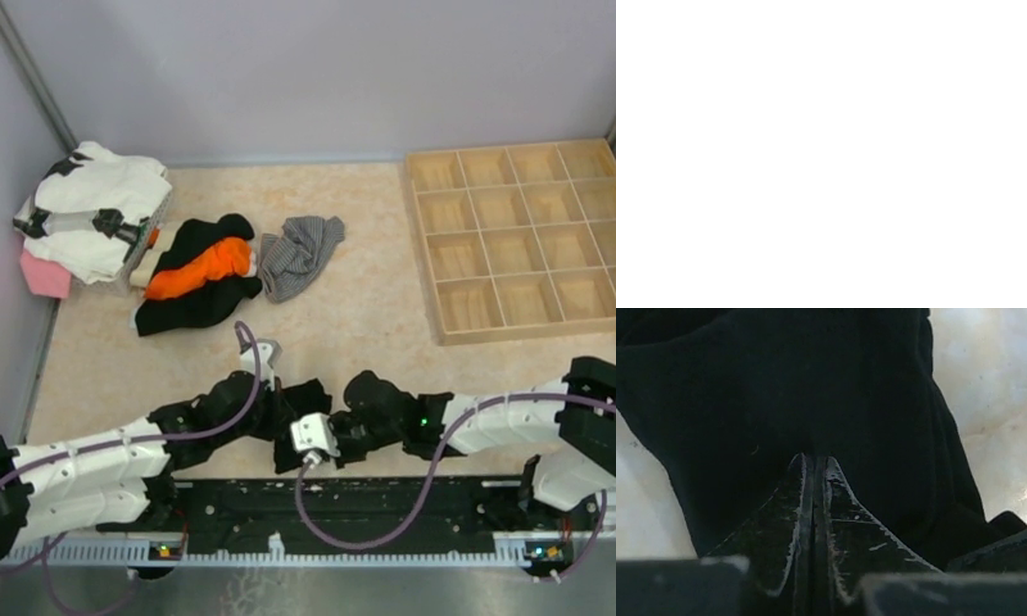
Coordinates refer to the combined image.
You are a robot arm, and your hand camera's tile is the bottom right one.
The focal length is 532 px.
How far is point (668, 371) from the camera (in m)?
0.142
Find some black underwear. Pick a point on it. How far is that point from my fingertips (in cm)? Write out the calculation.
Where the fingertips would meet: pixel (814, 470), depth ~ 14.9 cm
Black underwear: pixel (802, 364), depth ~ 15.7 cm
Ahead = object depth - fingertip depth = 15.7 - 14.9 = 0.8 cm
Right of the fingertips ~ -0.4 cm
Down from the fingertips ~ -3.0 cm
Straight-line distance = sqrt(ahead**2 + right**2 + down**2) = sqrt(0.8**2 + (-0.4)**2 + (-3.0)**2) = 3.1 cm
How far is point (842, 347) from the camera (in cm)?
16.2
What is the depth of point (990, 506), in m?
0.212
